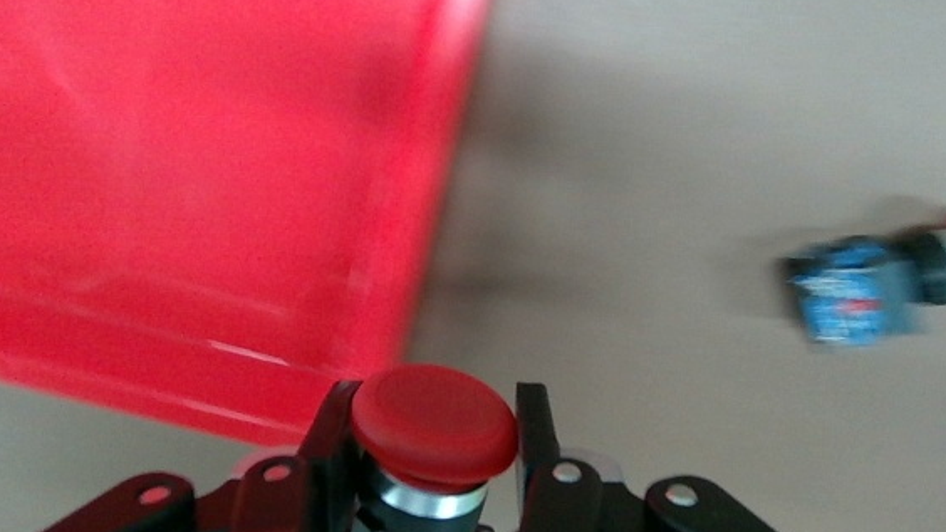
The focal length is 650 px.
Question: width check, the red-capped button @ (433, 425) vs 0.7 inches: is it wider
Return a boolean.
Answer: true

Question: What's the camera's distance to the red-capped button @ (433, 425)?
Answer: ~13.6 centimetres

